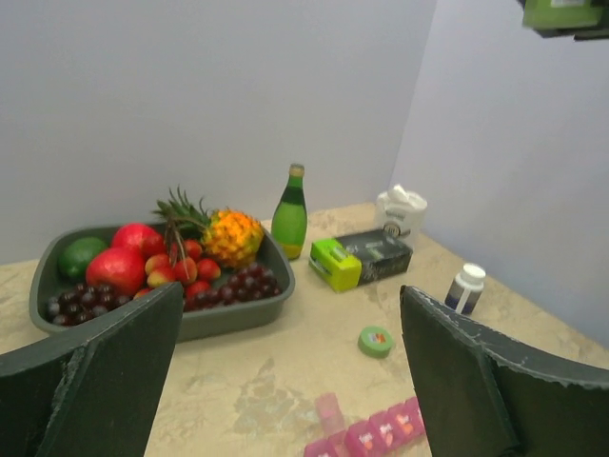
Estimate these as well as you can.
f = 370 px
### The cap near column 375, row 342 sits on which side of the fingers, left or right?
right

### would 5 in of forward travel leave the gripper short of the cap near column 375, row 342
yes

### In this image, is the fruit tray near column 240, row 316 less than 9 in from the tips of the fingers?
no

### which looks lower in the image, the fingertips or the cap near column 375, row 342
the cap near column 375, row 342

